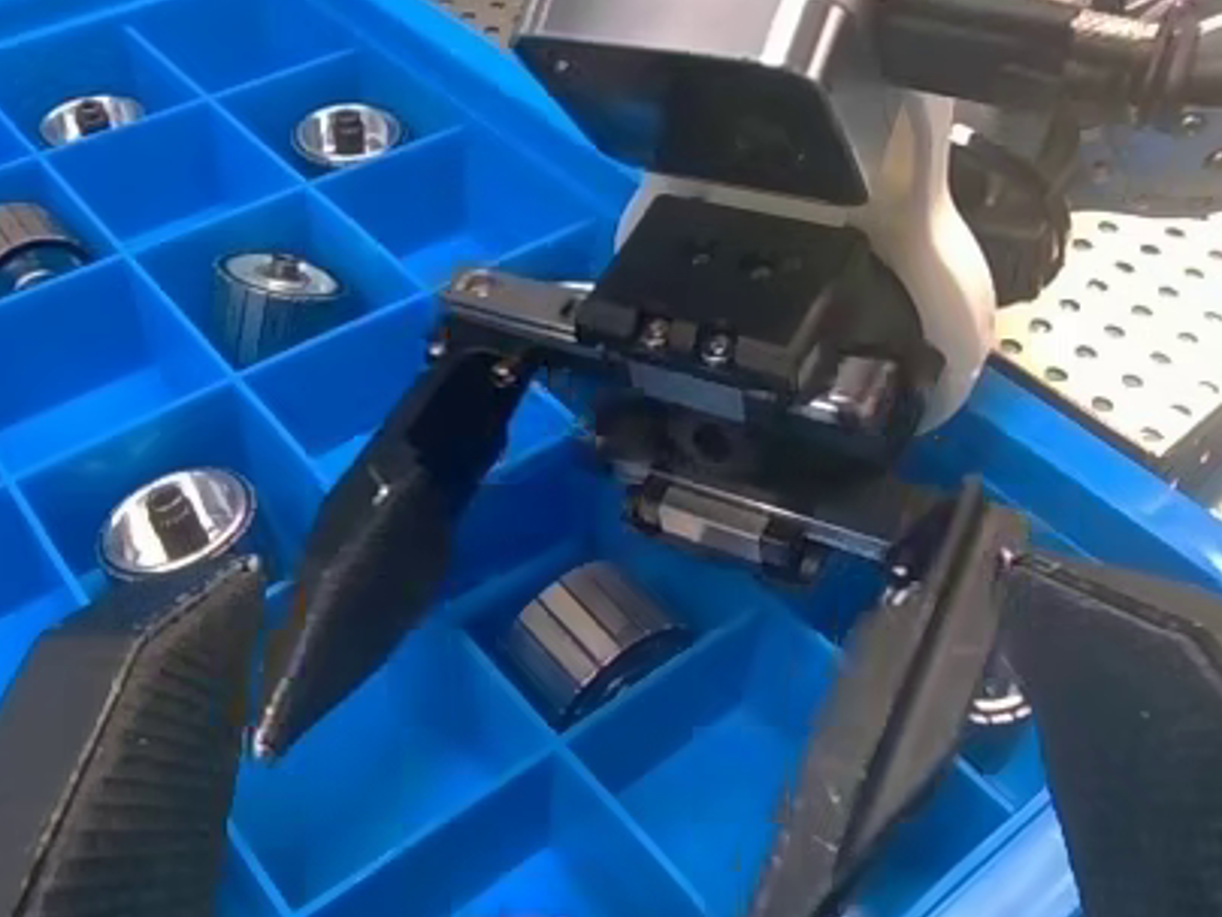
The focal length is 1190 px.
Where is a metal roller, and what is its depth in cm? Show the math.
Location: (591, 634)
Edges: (555, 585), (627, 686)
Apparent span = √((627 − 555)² + (686 − 585)²) = 124 px
Physical span ≈ 2.3 cm
Depth = focal length × physical span / apparent span = 1190 × 2.3 / 124 = 22.1 cm
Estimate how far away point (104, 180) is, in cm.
33.1
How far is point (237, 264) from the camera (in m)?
0.301
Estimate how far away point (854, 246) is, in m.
0.172
